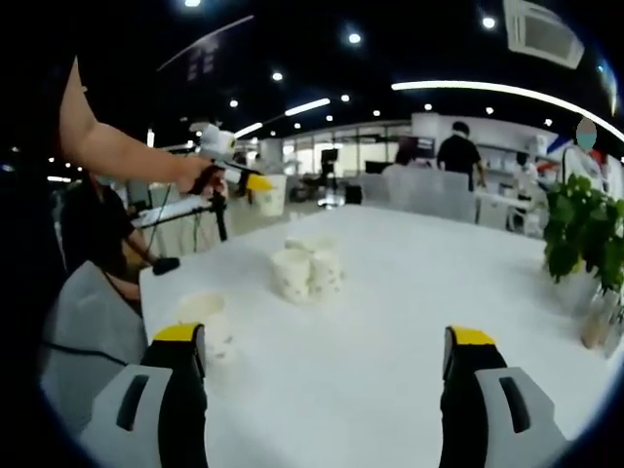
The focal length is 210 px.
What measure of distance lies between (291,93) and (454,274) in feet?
14.943

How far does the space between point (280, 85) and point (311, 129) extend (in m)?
2.098

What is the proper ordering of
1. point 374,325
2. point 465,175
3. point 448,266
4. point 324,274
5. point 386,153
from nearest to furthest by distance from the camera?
point 374,325 < point 324,274 < point 448,266 < point 465,175 < point 386,153

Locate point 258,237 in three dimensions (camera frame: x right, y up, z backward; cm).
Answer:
(-23.9, -0.3, -75.3)

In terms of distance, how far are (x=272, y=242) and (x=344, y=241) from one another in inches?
9.64

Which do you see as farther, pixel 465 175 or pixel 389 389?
pixel 465 175

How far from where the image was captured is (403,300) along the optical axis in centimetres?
36.2

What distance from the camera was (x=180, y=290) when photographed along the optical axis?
39.4 centimetres

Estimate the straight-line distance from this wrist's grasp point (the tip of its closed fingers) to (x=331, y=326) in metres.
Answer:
0.205

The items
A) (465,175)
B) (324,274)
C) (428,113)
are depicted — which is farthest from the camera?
(428,113)

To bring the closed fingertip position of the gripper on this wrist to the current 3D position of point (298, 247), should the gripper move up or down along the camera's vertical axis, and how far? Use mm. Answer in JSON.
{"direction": "up", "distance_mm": 33}

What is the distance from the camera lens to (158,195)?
4.388m

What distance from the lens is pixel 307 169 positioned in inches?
214.62

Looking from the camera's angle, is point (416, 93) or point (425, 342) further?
point (416, 93)

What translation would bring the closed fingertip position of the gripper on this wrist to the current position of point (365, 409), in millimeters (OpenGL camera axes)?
(36, -137, -39)

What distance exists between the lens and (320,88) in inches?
136.56

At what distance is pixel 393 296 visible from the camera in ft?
1.237

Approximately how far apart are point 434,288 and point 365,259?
20.6cm

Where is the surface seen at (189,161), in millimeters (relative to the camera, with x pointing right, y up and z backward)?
(-286, 163, -357)

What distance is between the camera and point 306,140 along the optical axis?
207.64 inches

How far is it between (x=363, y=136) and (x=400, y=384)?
5.874 m

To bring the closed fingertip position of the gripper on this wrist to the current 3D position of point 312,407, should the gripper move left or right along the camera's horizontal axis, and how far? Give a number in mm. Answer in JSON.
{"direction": "left", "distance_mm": 23}

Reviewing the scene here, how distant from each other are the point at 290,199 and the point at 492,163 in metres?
5.224

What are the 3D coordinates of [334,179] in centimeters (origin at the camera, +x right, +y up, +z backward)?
(32.2, 146.4, -517.9)

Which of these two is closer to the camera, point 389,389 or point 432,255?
point 389,389

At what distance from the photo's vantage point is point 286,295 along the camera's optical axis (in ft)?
1.263

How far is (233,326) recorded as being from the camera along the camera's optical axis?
30.3 cm
